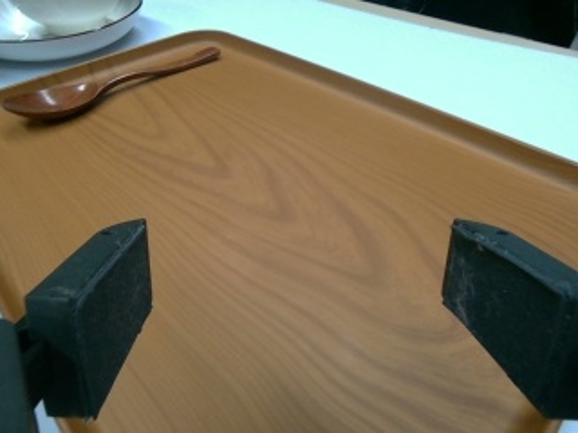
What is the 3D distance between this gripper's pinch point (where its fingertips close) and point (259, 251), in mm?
78

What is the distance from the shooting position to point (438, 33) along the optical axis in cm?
41.3

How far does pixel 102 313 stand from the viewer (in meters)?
0.067

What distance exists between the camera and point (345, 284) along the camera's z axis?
0.576 ft

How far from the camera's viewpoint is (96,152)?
0.803ft

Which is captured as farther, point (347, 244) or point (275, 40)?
point (275, 40)

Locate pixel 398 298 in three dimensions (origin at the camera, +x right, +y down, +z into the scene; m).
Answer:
(0.046, 0.035, 0.171)

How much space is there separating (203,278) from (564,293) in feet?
0.449

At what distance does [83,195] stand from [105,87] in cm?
12.5

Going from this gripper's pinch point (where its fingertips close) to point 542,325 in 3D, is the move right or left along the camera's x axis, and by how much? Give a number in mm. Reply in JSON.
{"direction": "right", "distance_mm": 45}

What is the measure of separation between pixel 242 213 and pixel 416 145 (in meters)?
0.125

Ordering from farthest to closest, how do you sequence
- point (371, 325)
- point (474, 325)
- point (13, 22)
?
point (13, 22) > point (371, 325) > point (474, 325)

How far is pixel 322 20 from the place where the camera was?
44.2 centimetres

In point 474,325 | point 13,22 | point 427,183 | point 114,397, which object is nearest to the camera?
point 474,325

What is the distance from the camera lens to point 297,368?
0.482ft

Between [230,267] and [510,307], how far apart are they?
0.122 meters

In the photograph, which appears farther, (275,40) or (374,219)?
(275,40)

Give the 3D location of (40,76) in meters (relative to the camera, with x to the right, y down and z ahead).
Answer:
(-0.203, -0.114, 0.305)

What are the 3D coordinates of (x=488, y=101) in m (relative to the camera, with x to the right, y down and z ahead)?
(0.151, -0.087, 0.307)

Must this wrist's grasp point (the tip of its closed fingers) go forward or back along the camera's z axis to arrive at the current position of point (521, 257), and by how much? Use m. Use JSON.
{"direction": "back", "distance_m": 0.031}

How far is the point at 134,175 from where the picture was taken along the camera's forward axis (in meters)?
0.228

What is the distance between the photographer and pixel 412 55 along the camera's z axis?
0.372 m

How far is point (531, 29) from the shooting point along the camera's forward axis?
1.599 m

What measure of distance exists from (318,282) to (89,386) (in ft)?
0.400

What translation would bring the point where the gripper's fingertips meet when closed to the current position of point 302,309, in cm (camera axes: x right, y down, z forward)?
(0.4, 3.3, 5.3)

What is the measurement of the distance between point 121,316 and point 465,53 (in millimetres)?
398

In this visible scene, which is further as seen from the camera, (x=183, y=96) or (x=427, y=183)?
(x=183, y=96)
